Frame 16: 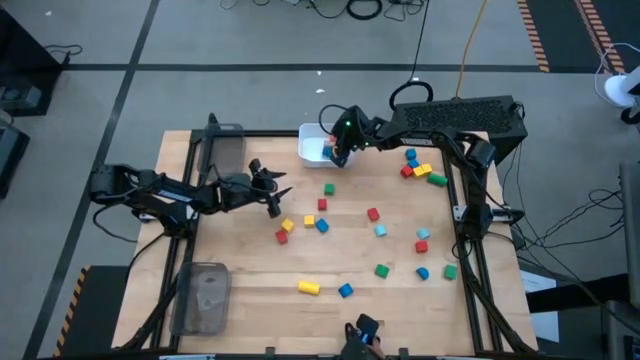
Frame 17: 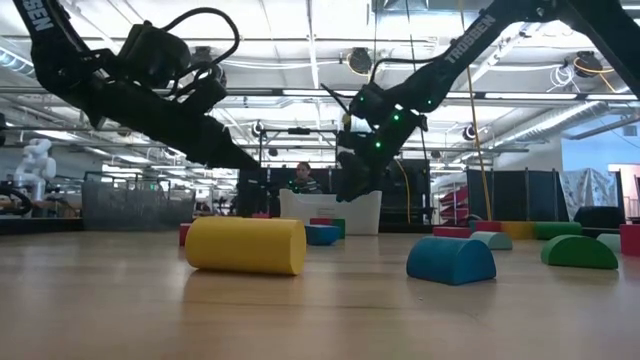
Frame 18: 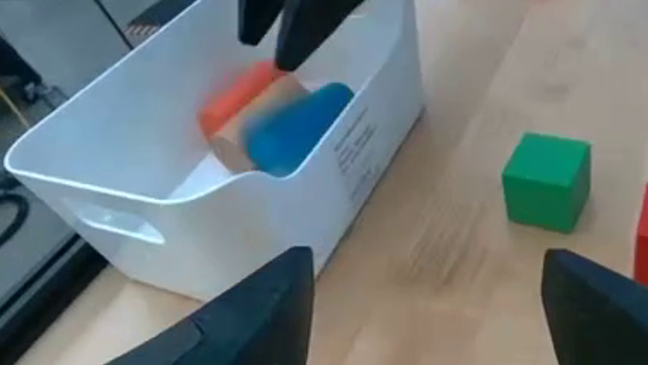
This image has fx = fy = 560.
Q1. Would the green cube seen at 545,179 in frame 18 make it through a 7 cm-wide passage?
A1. Yep

